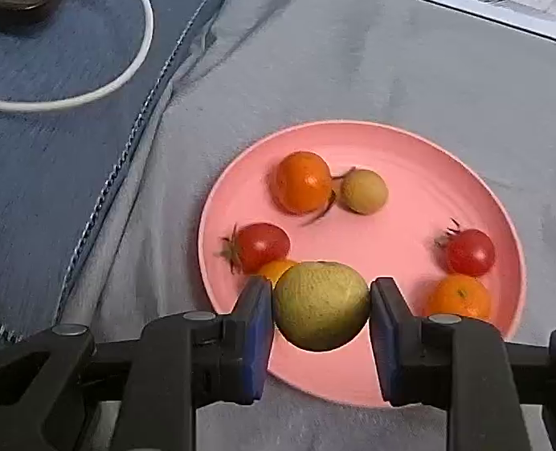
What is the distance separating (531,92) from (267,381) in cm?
34.1

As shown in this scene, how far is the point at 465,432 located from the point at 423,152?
343 millimetres

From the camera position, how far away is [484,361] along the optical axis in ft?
0.295

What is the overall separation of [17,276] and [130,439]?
7.78 inches

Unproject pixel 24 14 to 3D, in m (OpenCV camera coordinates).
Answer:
(-0.112, -0.088, 0.232)

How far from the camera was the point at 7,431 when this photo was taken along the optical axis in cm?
6.8

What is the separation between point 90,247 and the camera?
32.3 cm

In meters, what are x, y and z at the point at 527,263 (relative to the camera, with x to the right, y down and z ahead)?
(0.167, 0.029, 0.380)

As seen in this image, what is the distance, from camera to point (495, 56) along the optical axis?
1.627 ft

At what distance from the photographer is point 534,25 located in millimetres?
529

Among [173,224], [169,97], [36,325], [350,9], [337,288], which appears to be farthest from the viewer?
[350,9]

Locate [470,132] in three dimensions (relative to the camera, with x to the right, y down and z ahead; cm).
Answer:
(14.9, -7.0, 44.2)

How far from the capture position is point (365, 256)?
0.366 meters

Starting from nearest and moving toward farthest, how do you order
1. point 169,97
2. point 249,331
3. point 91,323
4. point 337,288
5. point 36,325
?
point 249,331 < point 337,288 < point 36,325 < point 91,323 < point 169,97

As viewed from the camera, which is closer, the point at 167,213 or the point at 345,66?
the point at 167,213

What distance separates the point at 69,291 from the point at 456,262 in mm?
224

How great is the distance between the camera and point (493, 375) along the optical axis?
0.084 m

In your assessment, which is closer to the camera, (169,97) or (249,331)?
(249,331)

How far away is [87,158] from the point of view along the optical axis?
0.976ft

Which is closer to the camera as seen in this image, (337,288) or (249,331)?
(249,331)

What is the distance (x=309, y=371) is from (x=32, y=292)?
5.87 inches

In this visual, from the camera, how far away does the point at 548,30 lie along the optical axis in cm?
52.7
